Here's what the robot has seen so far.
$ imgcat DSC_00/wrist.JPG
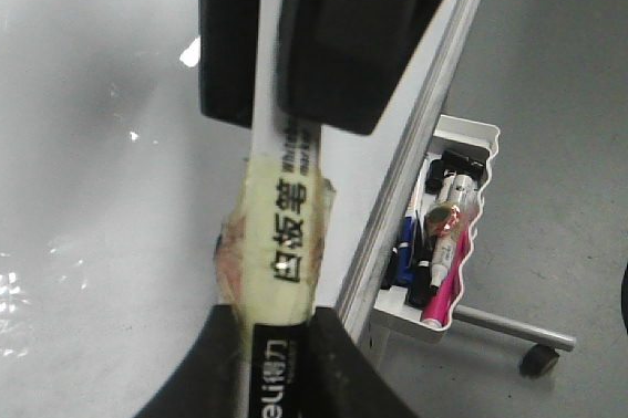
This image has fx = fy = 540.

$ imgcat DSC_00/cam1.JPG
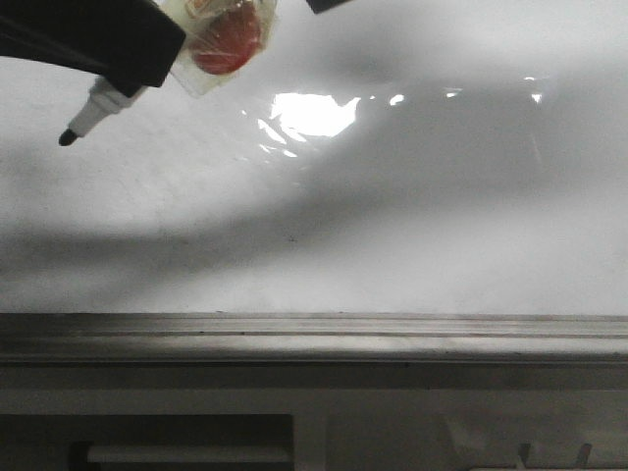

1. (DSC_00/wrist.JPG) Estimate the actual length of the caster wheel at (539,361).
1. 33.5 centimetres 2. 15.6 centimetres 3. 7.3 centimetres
3. 7.3 centimetres
